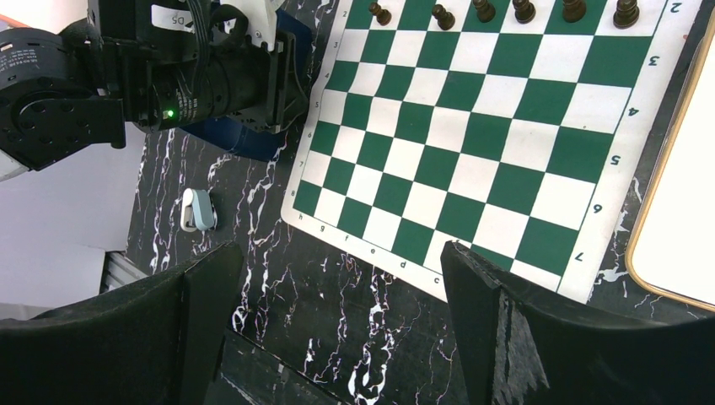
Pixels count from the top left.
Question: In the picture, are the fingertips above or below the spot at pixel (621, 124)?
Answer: Below.

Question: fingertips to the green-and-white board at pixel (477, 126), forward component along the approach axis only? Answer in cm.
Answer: 17.9cm.

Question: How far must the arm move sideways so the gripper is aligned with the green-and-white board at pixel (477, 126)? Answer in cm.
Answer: 11.6cm to the right.

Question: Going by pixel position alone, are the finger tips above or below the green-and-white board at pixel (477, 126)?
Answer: Below.

